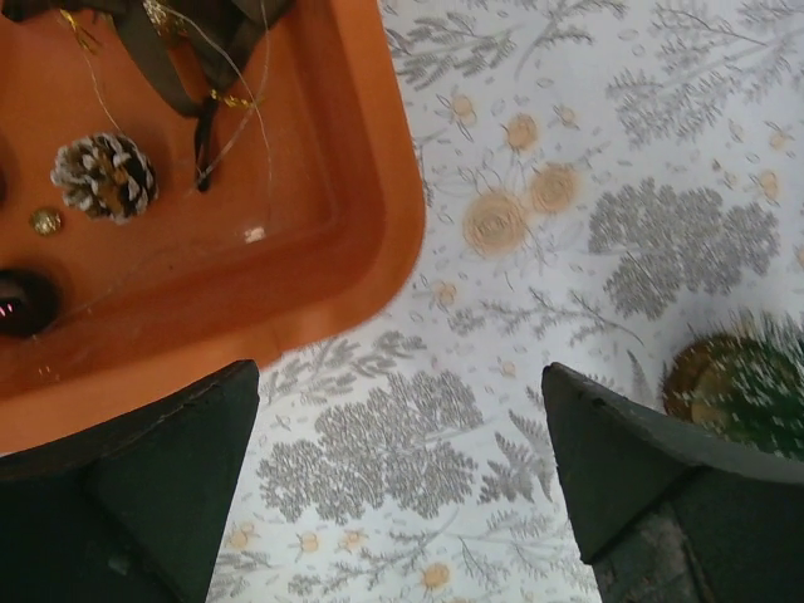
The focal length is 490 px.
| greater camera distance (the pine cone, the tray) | The pine cone. |
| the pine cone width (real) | 4.3 centimetres. |
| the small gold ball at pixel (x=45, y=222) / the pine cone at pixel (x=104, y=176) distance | 5.9 centimetres. |
